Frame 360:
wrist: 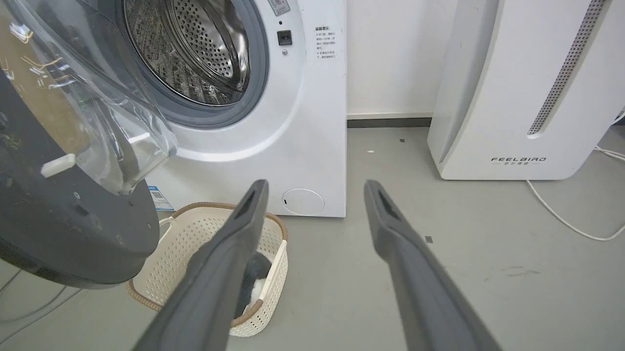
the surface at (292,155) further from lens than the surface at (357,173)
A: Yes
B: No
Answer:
B
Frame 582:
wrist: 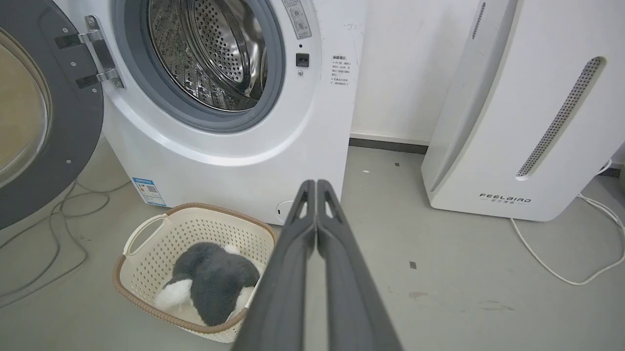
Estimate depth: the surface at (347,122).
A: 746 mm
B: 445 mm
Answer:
B
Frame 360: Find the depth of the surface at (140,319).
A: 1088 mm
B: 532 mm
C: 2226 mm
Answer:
B
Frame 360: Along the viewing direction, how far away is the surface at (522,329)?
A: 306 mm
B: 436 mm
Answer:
B
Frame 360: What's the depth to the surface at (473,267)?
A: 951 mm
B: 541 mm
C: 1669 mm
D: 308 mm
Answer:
B
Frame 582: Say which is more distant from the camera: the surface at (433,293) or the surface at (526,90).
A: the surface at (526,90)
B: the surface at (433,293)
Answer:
B
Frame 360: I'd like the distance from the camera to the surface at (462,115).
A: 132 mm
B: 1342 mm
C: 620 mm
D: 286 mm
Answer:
C
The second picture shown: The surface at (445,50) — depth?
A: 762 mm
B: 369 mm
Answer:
A
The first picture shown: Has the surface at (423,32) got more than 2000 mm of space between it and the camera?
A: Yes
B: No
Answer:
B
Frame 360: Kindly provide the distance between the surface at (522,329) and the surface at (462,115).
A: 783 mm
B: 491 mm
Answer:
B
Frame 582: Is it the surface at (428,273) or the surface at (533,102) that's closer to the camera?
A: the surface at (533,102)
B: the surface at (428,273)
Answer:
A
